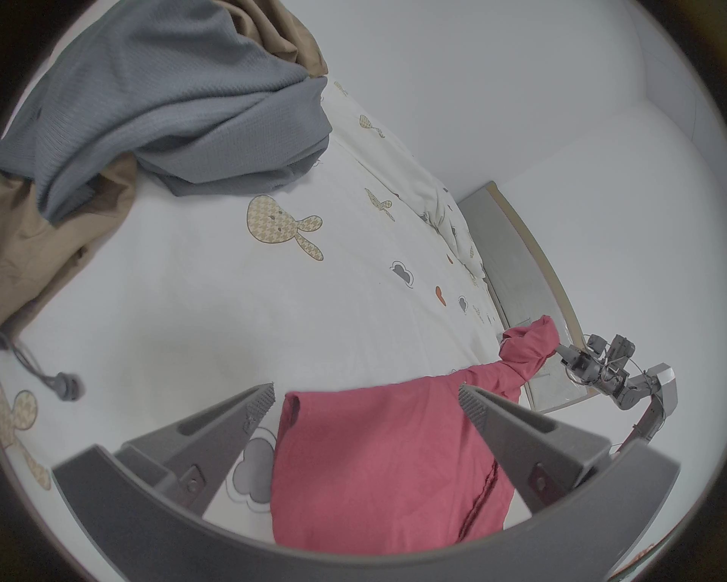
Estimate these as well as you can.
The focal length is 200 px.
**Tell me how far into the scene the point at (230, 242) sits, measured from the camera. Report lengths in centimetres. Number only.**
12.2

**So how far is the point at (444, 276) from the point at (352, 313), in centimetres? Number only.**
35.4

**Which of these is closer to the viewer: the point at (352, 313) or the point at (444, 276)?**
point at (352, 313)

**Given 5.6 centimeters, is the point at (269, 313) nearer the camera than that?**
no

**Distance from the point at (322, 299) to the point at (269, 313), in centimetres? Number only.**
5.0

**Please estimate how far the point at (504, 279) lies from the point at (230, 242). Report lengths in centimetres. Number only.**
131.7

**the point at (325, 365) further from lens than the point at (504, 279)**
no

**Work out how far the point at (322, 299) is from the camera's viewpoint. Report lengths in centimetres. Number only.**
16.4

